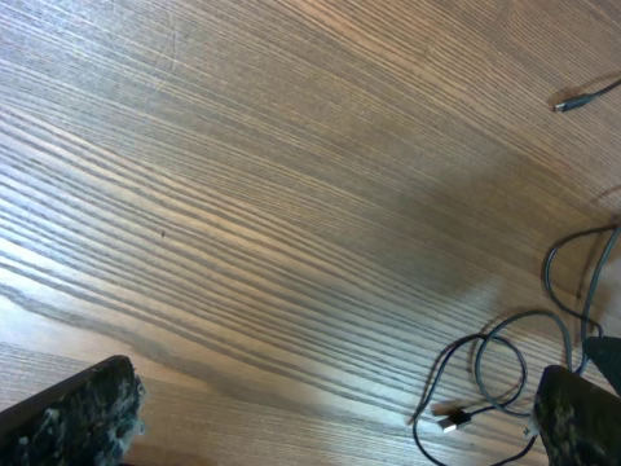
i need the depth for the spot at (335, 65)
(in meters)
about 0.265 m
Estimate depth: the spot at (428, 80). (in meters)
about 0.277 m
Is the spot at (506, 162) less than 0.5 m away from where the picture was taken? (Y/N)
Y
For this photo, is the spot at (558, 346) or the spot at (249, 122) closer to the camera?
the spot at (249, 122)
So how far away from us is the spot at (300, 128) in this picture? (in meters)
about 0.275 m
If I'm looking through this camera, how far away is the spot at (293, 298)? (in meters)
about 0.316 m
